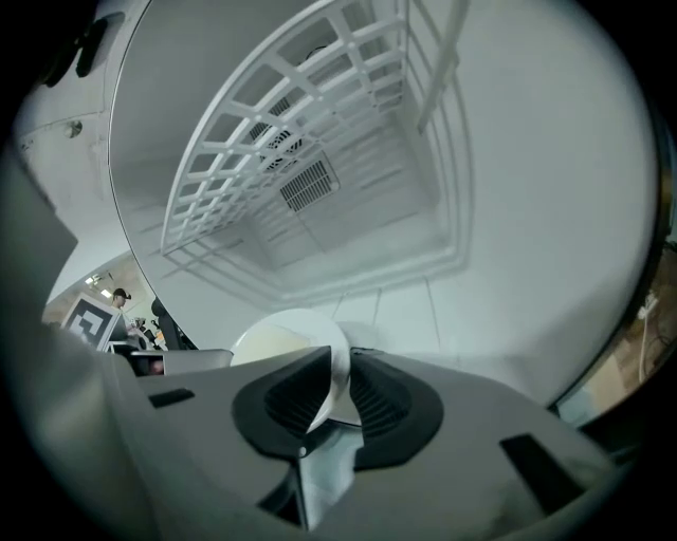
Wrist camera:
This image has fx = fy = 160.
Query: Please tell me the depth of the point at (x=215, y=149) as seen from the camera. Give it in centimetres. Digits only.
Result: 7.7
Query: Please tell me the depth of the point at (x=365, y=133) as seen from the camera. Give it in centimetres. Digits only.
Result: 16.5
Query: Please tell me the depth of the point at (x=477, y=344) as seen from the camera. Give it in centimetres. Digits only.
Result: 9.0
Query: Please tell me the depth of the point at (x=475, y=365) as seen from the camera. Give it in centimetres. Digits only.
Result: 8.0
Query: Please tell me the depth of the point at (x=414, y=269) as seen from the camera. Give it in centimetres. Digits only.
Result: 21.1
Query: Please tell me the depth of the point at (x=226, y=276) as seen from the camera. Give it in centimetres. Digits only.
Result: 25.2
